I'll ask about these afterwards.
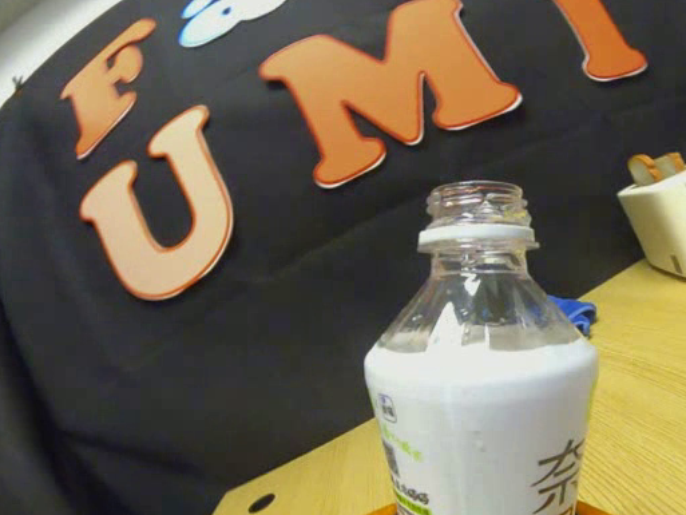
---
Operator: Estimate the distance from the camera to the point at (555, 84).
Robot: It's 647 millimetres away.
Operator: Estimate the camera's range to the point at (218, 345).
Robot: The camera is 733 millimetres from the point at (218, 345).
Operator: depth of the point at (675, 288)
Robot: Roughly 520 millimetres from the viewpoint.
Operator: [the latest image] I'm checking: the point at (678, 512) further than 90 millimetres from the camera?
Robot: yep
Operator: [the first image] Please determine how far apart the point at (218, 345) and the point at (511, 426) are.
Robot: Roughly 719 millimetres.
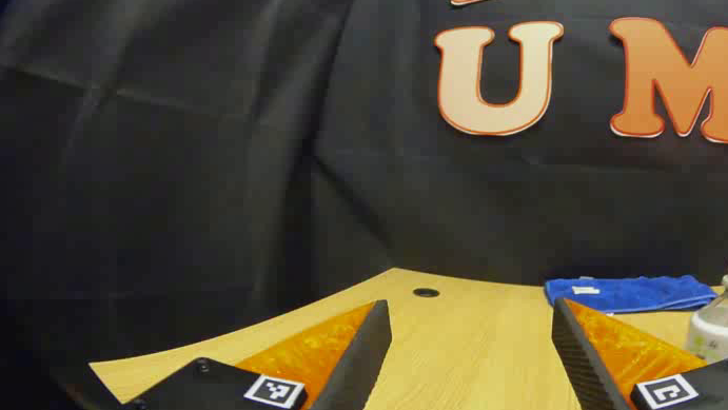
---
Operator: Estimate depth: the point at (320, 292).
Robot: Roughly 966 millimetres.
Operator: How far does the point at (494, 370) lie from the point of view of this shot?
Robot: Looks like 364 millimetres.
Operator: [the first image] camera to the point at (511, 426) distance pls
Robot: Somewhere near 76 millimetres.
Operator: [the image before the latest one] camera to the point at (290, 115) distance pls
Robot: Its depth is about 698 millimetres.
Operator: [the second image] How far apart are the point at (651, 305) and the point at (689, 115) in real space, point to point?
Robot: About 470 millimetres apart.
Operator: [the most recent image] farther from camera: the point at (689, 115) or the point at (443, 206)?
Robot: The point at (443, 206) lies farther out.
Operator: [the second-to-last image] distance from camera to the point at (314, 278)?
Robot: It's roughly 710 millimetres from the lens.
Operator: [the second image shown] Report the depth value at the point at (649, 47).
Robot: It's roughly 451 millimetres from the lens.
